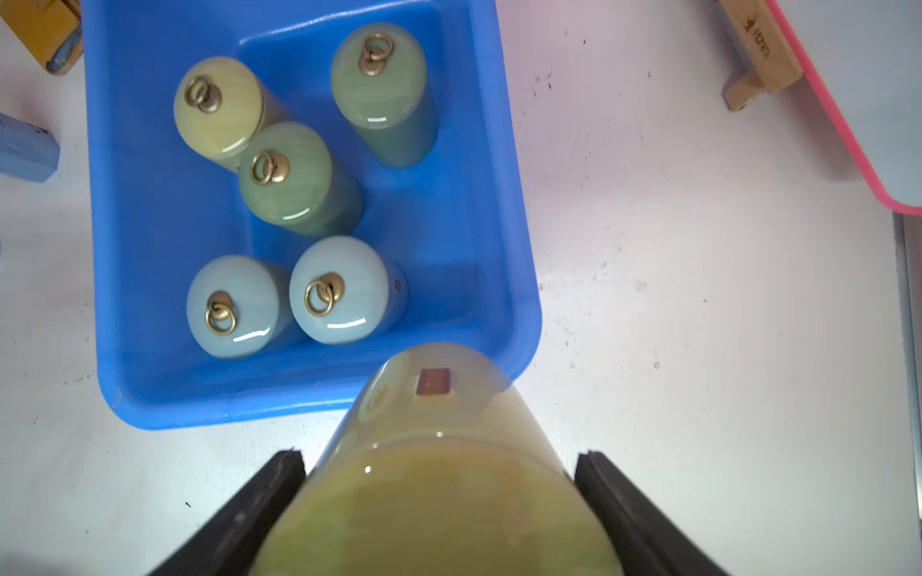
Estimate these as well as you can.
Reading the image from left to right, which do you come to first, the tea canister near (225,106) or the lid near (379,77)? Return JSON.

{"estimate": "the tea canister"}

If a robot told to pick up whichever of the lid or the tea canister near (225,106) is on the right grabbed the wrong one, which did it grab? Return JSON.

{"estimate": "the tea canister"}

